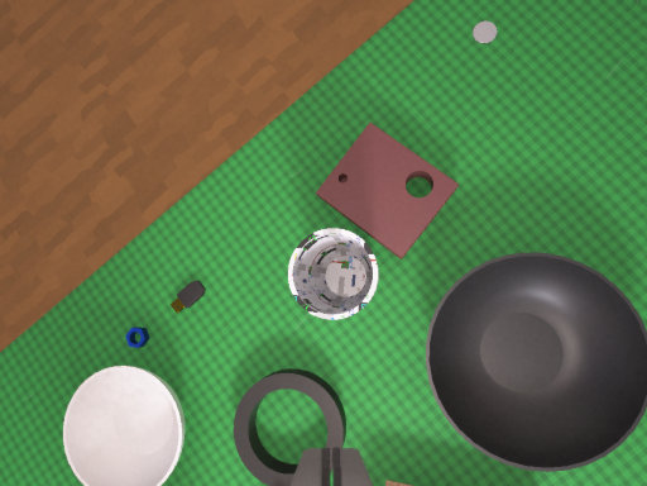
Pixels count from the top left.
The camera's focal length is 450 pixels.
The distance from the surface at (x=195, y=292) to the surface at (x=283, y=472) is 192 mm.
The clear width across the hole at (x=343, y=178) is 9 mm.
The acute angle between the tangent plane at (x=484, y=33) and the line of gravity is 90 degrees.
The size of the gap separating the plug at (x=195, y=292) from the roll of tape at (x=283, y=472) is 104 mm.
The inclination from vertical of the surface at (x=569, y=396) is 60 degrees.
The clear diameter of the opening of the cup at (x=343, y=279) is 64 mm.
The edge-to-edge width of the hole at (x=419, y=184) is 26 mm.
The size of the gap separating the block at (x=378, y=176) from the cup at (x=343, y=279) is 16 mm.
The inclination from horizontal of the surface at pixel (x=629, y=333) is 63 degrees.
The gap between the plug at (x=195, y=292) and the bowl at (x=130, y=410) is 61 mm.
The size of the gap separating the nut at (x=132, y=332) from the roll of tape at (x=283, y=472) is 122 mm.
